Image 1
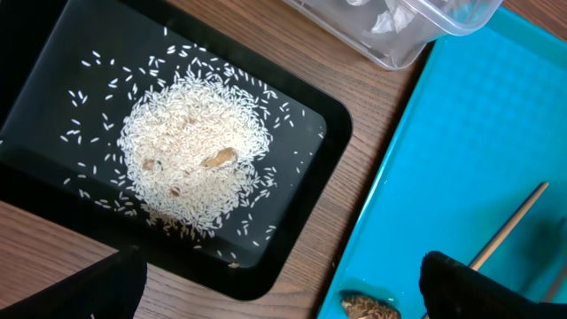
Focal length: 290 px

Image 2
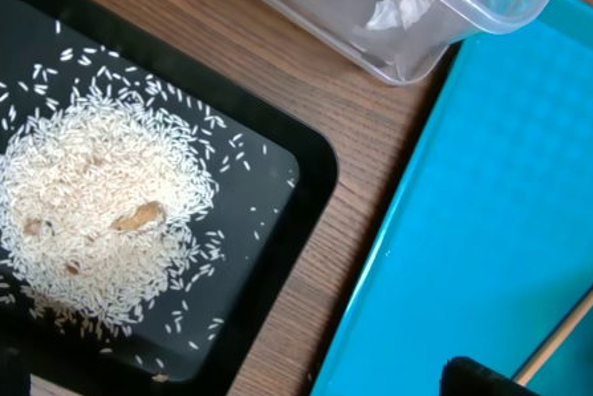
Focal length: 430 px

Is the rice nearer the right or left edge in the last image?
left

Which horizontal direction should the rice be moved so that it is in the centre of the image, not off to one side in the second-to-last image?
right

